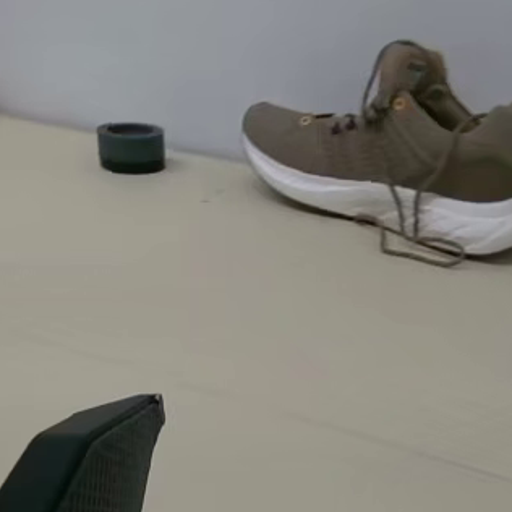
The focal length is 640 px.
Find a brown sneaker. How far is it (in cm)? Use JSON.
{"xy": [436, 174], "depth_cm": 47.4}
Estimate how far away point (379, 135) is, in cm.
49.1
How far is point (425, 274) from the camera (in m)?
0.450
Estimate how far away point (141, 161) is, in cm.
59.3
